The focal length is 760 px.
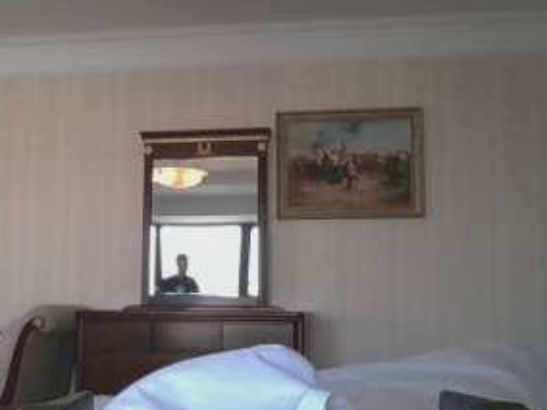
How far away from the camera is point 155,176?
168.71 inches

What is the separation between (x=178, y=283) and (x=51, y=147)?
112.1 cm

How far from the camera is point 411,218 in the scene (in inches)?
163.76

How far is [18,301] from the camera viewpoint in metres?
4.302

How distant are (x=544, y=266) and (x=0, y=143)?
3138 millimetres

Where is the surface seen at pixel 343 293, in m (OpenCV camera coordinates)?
(0.375, 0.482, 4.143)

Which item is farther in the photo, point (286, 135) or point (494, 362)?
point (286, 135)

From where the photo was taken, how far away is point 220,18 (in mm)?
4226

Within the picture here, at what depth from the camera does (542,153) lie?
4.136 metres

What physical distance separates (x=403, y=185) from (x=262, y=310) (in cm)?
108.8

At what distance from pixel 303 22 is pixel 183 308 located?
1.729 metres

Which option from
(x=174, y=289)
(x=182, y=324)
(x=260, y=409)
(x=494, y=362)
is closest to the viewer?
(x=260, y=409)

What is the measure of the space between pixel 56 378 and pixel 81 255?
74.3cm

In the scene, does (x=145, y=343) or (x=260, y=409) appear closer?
(x=260, y=409)

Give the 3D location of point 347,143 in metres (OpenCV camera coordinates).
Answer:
(0.402, -0.338, 4.239)

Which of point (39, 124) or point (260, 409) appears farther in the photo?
point (39, 124)

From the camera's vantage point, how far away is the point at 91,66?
4451mm

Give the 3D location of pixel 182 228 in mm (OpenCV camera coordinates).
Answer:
(-517, 130, 4237)

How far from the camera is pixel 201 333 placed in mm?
3720

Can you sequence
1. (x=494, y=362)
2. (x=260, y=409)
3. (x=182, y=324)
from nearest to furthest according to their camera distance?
(x=260, y=409)
(x=494, y=362)
(x=182, y=324)

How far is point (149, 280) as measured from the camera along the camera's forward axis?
4195mm

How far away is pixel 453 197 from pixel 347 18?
114.3cm

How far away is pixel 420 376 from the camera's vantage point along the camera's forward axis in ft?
4.685
